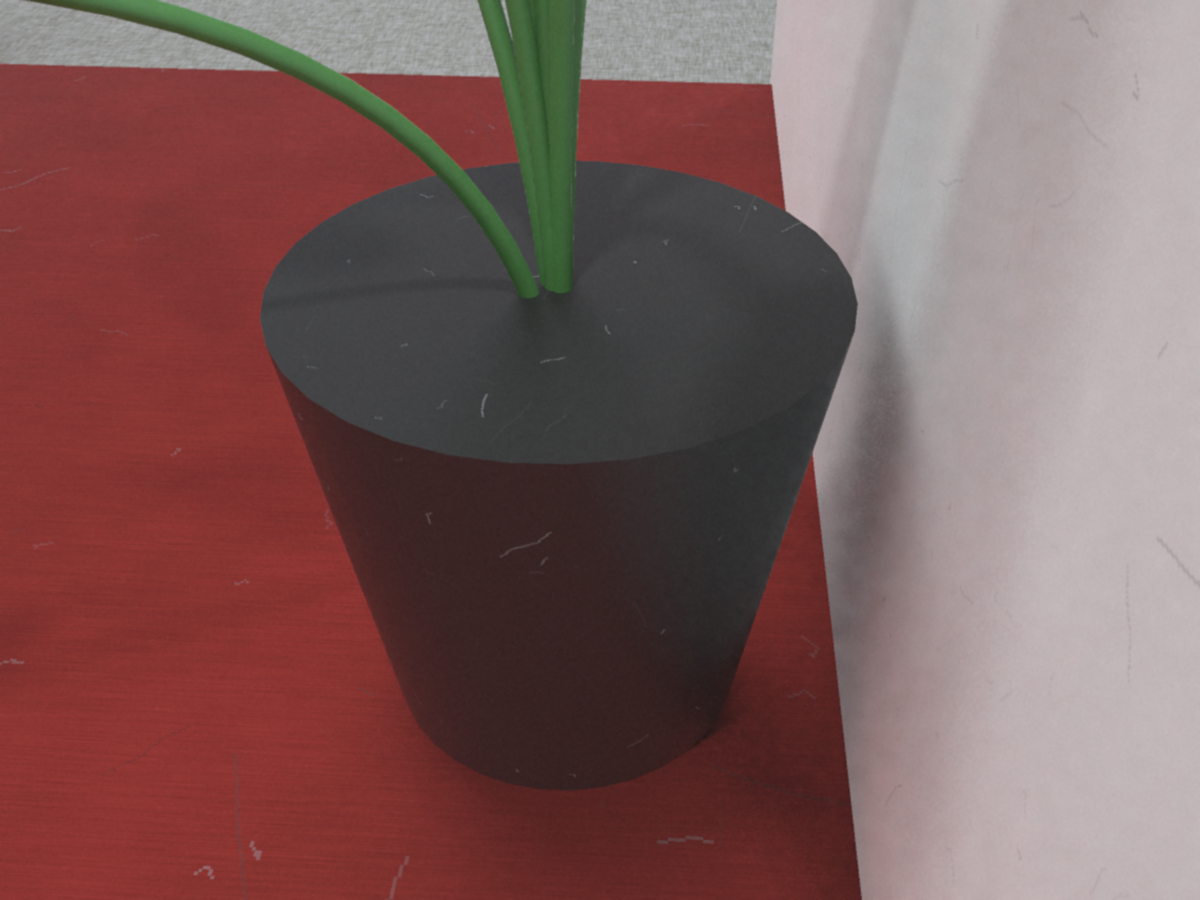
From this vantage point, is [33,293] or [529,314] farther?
[33,293]

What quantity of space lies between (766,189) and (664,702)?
30.6 cm

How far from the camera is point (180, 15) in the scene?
0.630 feet

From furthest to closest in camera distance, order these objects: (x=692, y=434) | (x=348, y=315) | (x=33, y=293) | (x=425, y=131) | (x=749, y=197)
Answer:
(x=425, y=131) → (x=33, y=293) → (x=749, y=197) → (x=348, y=315) → (x=692, y=434)

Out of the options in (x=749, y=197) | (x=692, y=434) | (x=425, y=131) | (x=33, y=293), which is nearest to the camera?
(x=692, y=434)

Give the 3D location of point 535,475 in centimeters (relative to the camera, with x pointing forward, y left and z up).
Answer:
(21.1, 1.1, -0.4)

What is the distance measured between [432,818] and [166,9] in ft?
0.56

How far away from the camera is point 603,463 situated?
0.21m

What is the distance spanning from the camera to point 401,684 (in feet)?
0.96

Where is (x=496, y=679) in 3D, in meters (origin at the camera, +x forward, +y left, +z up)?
(0.257, 0.021, -0.046)

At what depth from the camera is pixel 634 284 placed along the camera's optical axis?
0.26 m

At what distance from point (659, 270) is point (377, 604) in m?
0.09

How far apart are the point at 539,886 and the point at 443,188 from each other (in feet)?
0.50

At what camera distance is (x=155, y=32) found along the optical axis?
10.993ft

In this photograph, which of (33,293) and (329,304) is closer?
(329,304)

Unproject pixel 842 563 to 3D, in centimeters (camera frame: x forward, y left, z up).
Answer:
(31.2, -5.8, -2.7)

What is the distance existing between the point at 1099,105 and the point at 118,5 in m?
0.14

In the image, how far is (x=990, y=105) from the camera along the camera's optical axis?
18.3 cm

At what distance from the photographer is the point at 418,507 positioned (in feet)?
0.74

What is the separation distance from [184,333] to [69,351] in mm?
37

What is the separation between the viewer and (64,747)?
295mm

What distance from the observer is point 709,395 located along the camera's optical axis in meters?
0.23
